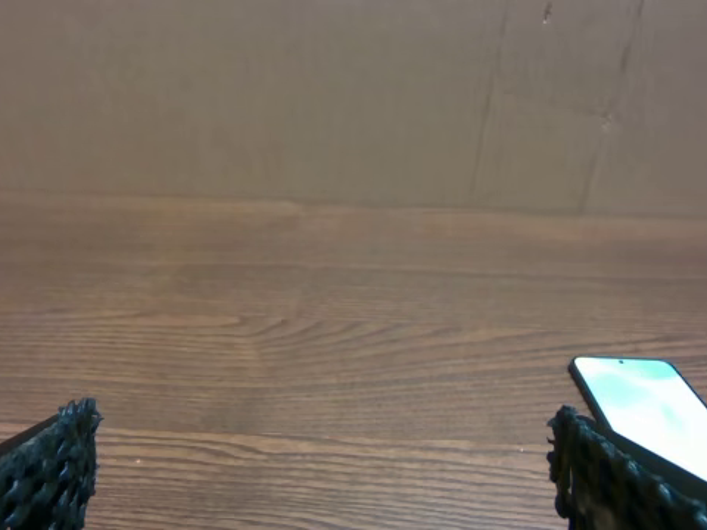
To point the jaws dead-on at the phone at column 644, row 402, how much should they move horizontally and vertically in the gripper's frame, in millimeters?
Right: 214 mm, down: 153 mm.

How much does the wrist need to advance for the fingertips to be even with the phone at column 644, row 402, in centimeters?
Approximately 18 cm.

